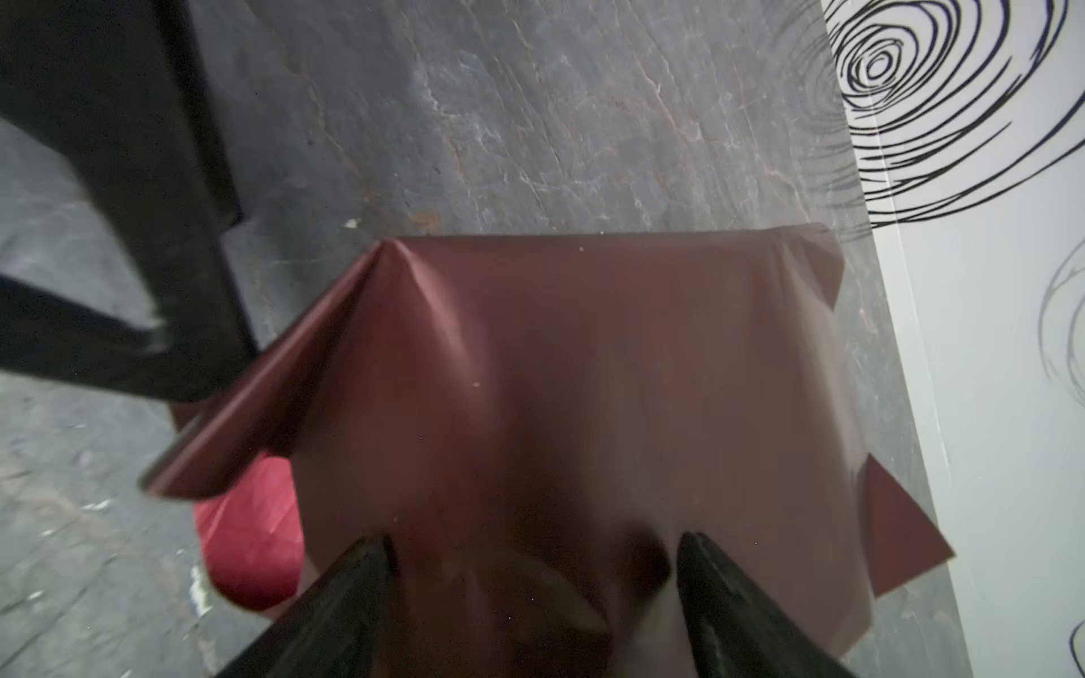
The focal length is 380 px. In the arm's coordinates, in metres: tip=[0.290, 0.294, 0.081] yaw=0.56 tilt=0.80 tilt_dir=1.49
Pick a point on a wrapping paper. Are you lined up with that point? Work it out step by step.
Wrapping paper: at (525, 403)
Going straight down, the gripper lands at: (534, 553)
Error right in the image ≈ -0.011 m
Error up in the image ≈ 0.035 m
Image right, in the arm's axes = (cos(yaw), sin(yaw)) = (cos(0.56), sin(0.56)) = (0.847, 0.531)
Image up, in the arm's axes = (-sin(yaw), cos(yaw)) = (-0.531, 0.847)
Move = error right * image right + error up * image up = -0.011 * (0.847, 0.531) + 0.035 * (-0.531, 0.847) = (-0.028, 0.024) m
Target = tip + move = (0.290, 0.294) + (-0.028, 0.024) = (0.262, 0.318) m
Length of the move = sqrt((-0.028)^2 + 0.024^2) = 0.037 m
Lined up (within 0.02 m)? 0.037 >= 0.02, so no
